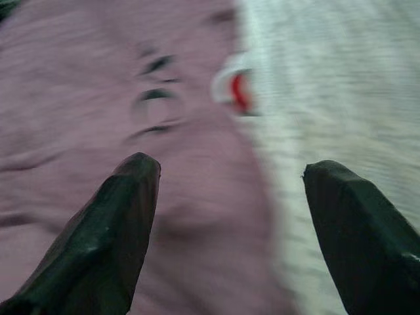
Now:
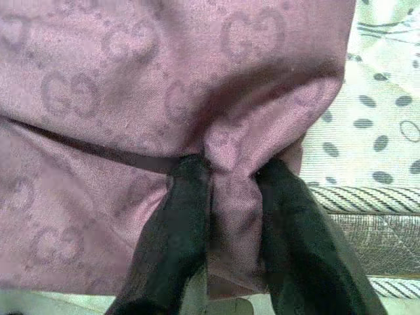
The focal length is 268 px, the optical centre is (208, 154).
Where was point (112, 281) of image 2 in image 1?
out of view
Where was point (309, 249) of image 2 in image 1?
out of view
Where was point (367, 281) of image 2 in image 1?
on the gripper
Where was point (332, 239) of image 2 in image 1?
on the gripper
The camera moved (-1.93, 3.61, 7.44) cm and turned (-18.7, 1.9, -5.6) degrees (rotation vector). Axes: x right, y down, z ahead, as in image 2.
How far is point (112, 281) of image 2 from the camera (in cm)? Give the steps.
Same point in image 1: out of view, so can't triangulate
Estimated depth ≈ 9.1 cm
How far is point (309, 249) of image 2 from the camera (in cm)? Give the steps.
Same point in image 1: out of view, so can't triangulate
Estimated depth ≈ 5.8 cm
